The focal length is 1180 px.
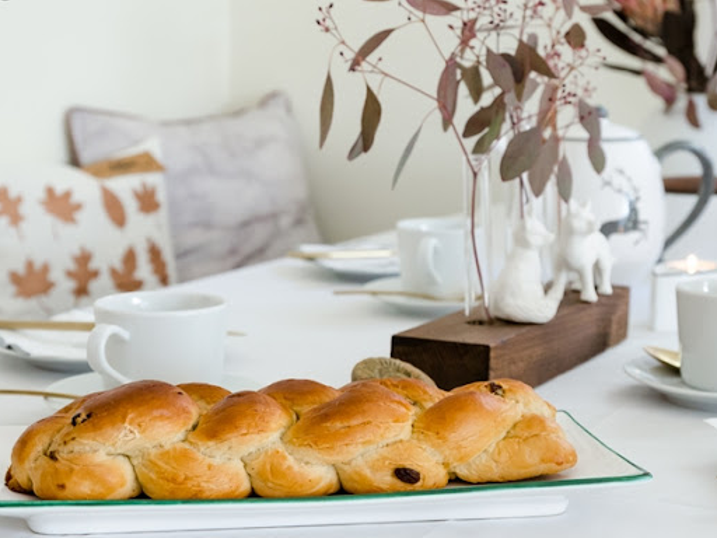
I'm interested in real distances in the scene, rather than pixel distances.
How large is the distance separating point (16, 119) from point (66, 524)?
5.76ft

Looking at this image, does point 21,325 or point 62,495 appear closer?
point 62,495

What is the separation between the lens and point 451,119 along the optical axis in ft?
3.10

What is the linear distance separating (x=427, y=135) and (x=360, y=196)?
0.82 feet

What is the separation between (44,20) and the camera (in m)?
2.28

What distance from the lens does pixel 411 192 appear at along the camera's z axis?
2.59 meters

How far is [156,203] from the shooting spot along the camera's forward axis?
225cm

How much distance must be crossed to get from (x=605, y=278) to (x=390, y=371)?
1.19 feet

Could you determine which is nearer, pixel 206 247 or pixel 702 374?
pixel 702 374

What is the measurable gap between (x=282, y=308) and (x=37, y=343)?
0.32 meters

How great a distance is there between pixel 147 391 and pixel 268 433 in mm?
71

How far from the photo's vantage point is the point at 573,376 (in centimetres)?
101

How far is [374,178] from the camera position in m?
2.65

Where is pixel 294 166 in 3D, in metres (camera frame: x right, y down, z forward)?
(-0.14, -0.23, 2.59)

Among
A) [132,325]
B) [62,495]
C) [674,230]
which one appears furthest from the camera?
[674,230]

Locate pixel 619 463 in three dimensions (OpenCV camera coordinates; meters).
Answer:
(0.14, 0.11, 0.65)

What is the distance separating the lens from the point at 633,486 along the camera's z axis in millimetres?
710

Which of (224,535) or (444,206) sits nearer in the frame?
(224,535)

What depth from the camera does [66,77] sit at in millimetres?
2342

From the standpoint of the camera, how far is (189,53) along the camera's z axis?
2693 millimetres

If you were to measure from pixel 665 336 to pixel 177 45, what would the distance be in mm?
1731

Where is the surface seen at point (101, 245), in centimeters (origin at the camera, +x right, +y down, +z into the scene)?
(-47, -4, 215)

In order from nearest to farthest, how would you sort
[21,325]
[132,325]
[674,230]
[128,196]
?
1. [132,325]
2. [21,325]
3. [674,230]
4. [128,196]
